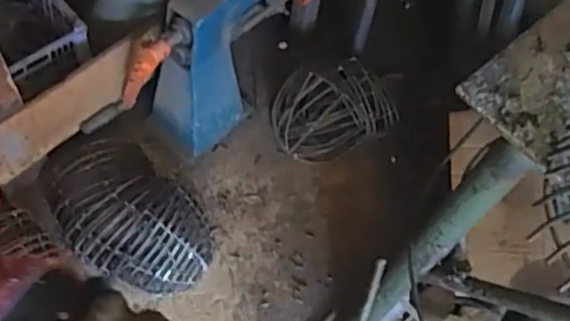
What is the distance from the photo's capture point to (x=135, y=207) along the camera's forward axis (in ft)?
4.308

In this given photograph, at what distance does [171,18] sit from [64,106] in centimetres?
30.5

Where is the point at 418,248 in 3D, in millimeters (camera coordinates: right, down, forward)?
(193, 125, 931)

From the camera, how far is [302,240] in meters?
1.488

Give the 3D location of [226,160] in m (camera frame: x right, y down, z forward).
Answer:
(-0.149, -0.002, 1.593)

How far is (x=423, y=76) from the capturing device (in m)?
1.958

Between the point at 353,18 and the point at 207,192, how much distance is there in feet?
1.971

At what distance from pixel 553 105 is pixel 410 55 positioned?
4.561ft

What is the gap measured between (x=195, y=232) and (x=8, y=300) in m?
1.047

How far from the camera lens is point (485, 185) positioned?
0.754 m

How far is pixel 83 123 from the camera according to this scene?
4.686 feet

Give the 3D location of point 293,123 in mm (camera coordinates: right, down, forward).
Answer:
(20, -95, 1574)

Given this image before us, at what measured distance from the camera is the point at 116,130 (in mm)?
1494

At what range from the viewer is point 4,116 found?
4.136 ft

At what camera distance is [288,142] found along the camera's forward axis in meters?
1.584

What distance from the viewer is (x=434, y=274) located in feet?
3.148
